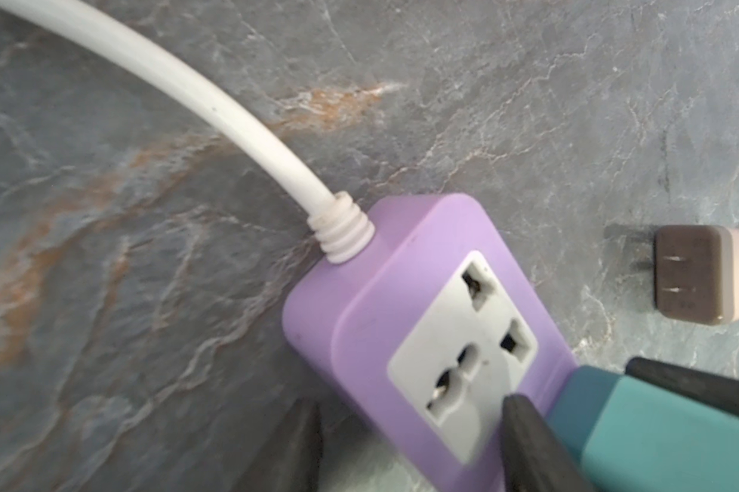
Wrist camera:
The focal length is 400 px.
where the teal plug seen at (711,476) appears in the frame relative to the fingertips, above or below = below
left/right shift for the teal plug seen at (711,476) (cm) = 5.8 right
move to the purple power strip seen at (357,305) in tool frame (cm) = 0.8 left / 3.4 up / 0.0 forward
